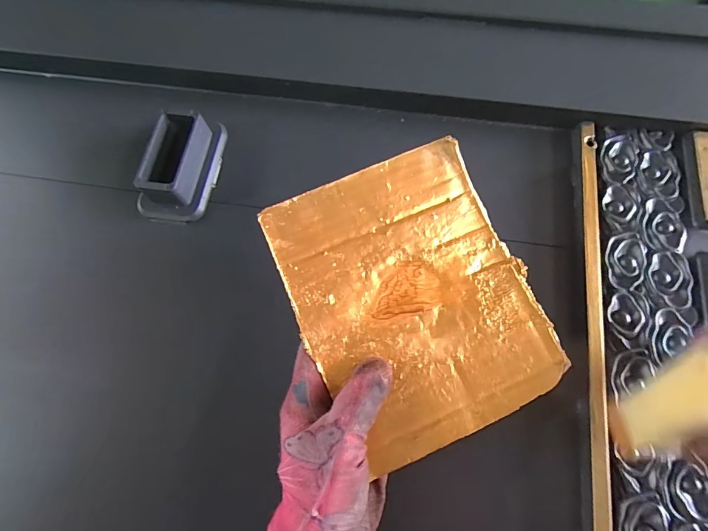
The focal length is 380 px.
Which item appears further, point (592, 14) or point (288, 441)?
point (592, 14)

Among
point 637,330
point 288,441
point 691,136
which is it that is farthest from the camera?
point 691,136

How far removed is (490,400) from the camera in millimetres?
225

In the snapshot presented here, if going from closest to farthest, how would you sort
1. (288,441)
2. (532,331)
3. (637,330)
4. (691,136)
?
(288,441), (532,331), (637,330), (691,136)

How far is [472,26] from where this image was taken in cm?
34.5

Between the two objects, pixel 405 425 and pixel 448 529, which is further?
pixel 448 529

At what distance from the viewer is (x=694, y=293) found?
27.5 cm

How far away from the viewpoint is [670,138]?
1.030ft

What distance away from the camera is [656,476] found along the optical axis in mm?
240

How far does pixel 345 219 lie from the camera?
0.25m

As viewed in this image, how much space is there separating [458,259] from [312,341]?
10.6 centimetres

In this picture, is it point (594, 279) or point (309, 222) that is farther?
point (594, 279)

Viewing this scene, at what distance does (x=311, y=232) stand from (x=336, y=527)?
16.2 centimetres

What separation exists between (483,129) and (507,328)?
0.628 feet

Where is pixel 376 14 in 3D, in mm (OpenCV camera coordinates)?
(21, -231, 353)

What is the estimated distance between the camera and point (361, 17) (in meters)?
0.35

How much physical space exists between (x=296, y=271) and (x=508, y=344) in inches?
5.39

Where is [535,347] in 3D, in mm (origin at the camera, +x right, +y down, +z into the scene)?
(109, 49, 230)

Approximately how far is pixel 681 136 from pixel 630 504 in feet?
0.93

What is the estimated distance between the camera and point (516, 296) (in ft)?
0.78

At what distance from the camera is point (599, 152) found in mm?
314

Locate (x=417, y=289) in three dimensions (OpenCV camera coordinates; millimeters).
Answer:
(40, 15, 243)

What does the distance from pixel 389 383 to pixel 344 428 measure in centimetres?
3.8
